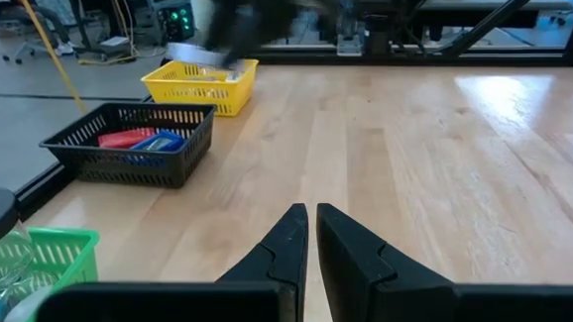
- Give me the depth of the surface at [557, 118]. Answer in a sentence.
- Seen from the camera, the surface at [557, 118] lies at a depth of 442 mm.
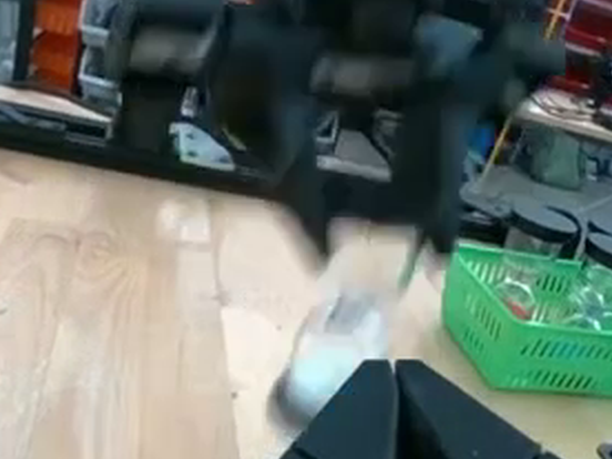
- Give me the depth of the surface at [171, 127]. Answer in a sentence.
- Seen from the camera, the surface at [171, 127] lies at a depth of 652 mm.
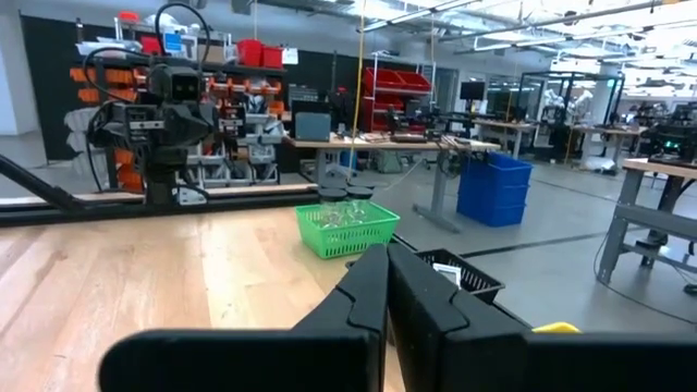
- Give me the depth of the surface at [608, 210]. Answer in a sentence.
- Seen from the camera, the surface at [608, 210] lies at a depth of 3881 mm.
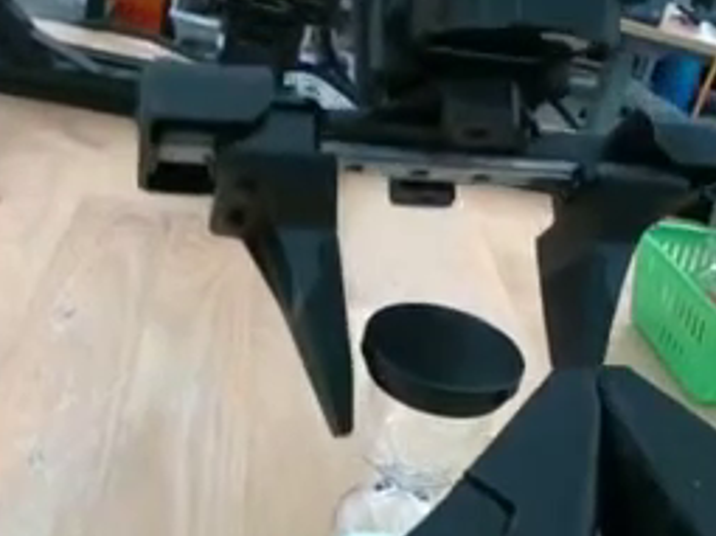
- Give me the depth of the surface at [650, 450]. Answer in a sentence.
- Seen from the camera, the surface at [650, 450] lies at a depth of 79 mm.
